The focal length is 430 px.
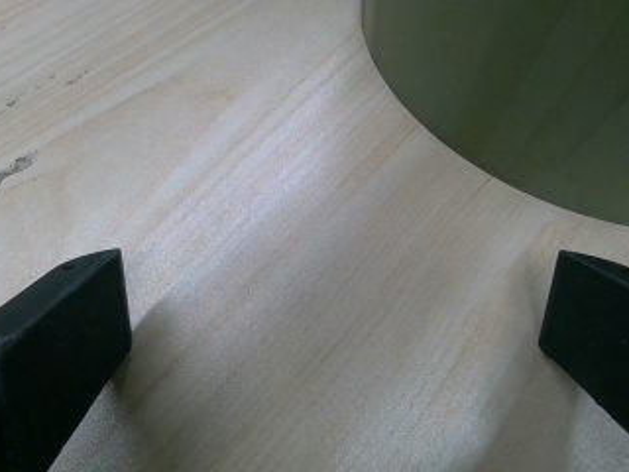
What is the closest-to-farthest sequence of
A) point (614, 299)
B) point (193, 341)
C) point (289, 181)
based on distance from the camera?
point (614, 299) → point (193, 341) → point (289, 181)

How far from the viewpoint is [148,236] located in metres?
0.106

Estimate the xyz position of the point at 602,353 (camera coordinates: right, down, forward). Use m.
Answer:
(0.049, 0.020, 0.075)

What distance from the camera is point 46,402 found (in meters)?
0.059

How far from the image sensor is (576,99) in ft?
0.288

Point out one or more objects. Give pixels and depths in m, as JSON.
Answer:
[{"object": "bin", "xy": [557, 89], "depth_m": 0.088}]

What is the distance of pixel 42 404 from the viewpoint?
2.32 inches

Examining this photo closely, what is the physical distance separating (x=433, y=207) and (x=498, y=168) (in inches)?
0.81

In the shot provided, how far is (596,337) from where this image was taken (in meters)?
0.075

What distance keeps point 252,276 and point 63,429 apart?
0.163ft

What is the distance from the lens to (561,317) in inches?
3.26

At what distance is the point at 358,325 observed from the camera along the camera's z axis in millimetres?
98

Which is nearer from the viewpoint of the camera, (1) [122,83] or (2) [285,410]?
(2) [285,410]

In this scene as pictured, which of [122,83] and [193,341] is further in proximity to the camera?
[122,83]

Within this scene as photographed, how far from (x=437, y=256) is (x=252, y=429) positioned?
2.32 inches

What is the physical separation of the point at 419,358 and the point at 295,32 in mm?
110

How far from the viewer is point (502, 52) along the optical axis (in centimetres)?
9.0

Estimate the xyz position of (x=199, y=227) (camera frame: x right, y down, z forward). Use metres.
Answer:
(-0.030, -0.002, 0.108)
